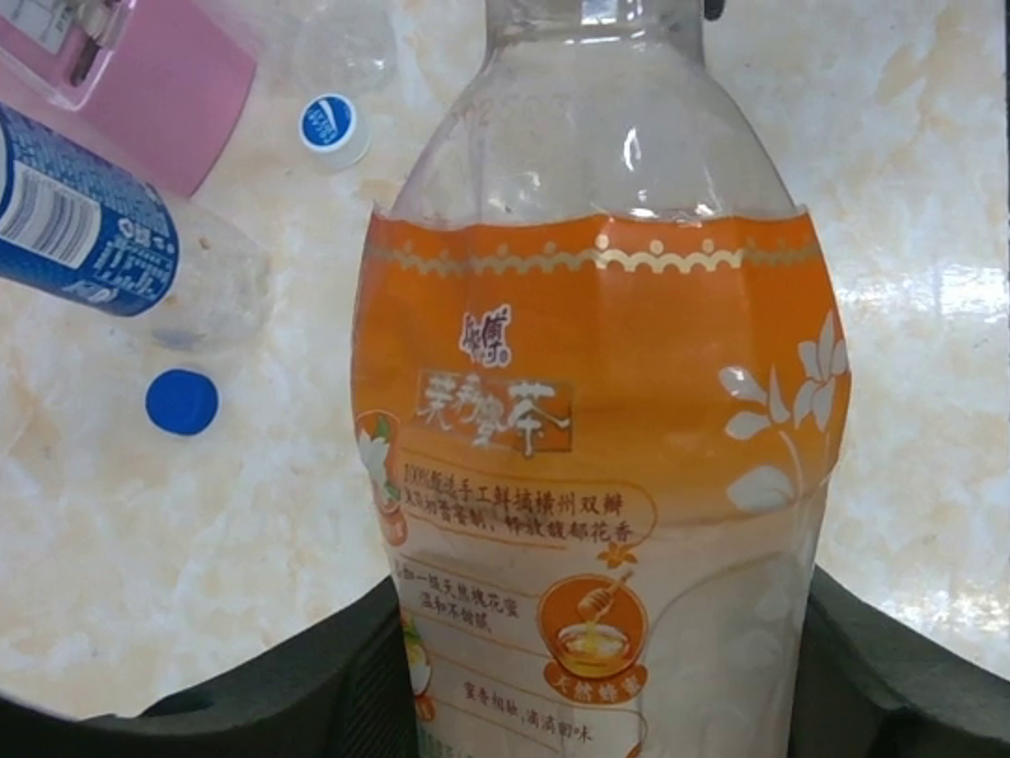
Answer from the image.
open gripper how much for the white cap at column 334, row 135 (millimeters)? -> 28 mm
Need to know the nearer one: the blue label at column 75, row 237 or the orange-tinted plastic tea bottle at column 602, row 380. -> the orange-tinted plastic tea bottle
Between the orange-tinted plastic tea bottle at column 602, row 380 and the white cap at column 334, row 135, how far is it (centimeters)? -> 35 cm
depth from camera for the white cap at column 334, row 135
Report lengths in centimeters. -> 37 cm
